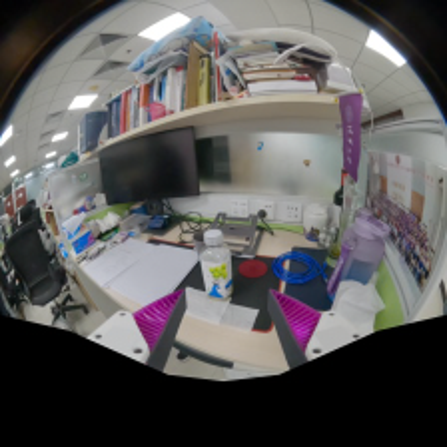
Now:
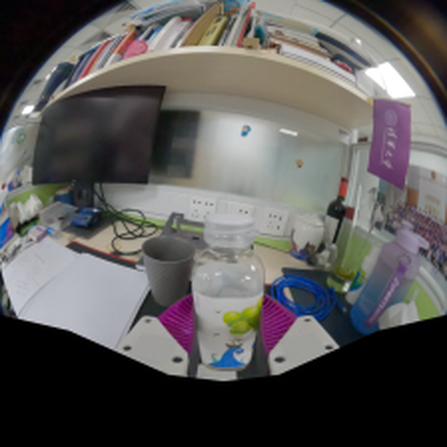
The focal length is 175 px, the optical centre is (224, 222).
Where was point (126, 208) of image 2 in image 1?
[189, 211]
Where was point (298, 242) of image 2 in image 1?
[306, 227]
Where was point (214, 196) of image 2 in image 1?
[246, 197]
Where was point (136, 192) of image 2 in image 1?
[193, 200]
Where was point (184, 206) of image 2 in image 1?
[227, 207]
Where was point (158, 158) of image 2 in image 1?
[204, 175]
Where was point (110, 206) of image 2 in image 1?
[176, 212]
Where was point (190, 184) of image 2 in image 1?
[230, 191]
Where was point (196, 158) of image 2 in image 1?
[230, 172]
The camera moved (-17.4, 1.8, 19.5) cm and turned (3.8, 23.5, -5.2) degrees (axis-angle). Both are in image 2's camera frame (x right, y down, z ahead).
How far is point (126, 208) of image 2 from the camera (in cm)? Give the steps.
Match in image 1: (189, 211)
Lens distortion: too large to triangulate
Estimated depth ≈ 55.6 cm
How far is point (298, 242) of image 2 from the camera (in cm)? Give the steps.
Match in image 1: (306, 227)
Lens distortion: too large to triangulate
Estimated depth ≈ 46.5 cm
